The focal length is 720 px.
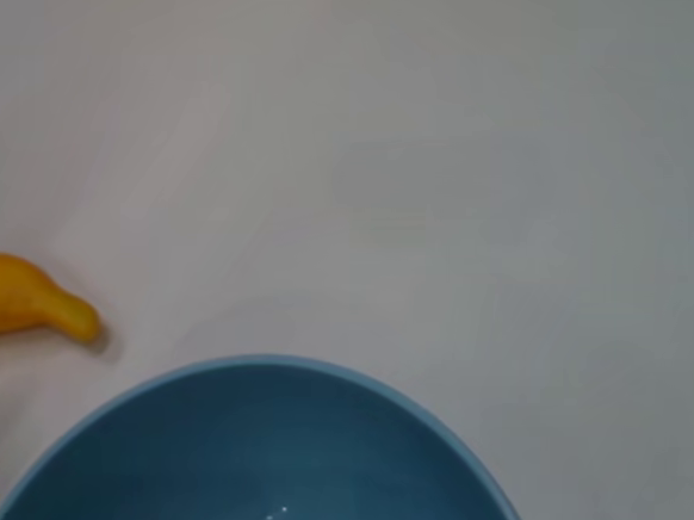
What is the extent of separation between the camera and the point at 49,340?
0.311 meters

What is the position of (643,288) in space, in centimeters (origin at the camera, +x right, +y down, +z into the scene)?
(12.0, 1.1, 29.2)

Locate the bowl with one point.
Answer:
[255,457]

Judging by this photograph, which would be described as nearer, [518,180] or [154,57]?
[518,180]

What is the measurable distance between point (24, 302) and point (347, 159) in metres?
0.153

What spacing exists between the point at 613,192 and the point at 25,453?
0.871 ft

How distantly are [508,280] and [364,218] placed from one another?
0.070 meters

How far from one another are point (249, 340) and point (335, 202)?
0.076 m

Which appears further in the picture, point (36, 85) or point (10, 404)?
point (36, 85)

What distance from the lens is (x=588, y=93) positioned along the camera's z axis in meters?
0.347

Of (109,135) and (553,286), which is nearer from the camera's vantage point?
(553,286)

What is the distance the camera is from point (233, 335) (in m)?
0.301

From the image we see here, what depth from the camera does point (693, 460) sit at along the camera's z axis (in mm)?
256

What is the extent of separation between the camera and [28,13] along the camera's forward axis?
44.1 cm

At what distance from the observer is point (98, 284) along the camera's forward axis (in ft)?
1.058

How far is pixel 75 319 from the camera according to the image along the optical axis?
0.947ft

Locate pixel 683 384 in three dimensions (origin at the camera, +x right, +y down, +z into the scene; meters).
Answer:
(0.126, 0.047, 0.270)

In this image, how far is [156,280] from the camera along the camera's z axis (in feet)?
1.050
